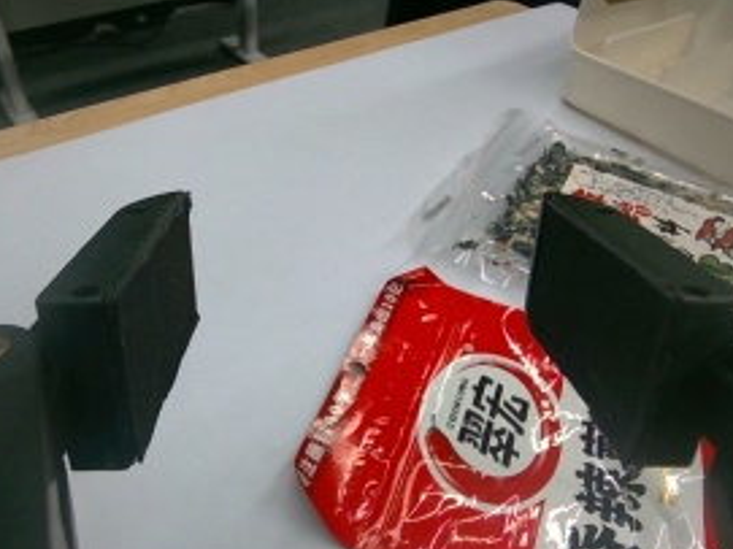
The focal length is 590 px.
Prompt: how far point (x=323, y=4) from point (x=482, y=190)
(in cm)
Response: 237.7 cm

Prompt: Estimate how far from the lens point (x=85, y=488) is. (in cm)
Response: 23.3 cm

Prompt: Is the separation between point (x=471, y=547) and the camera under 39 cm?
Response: yep

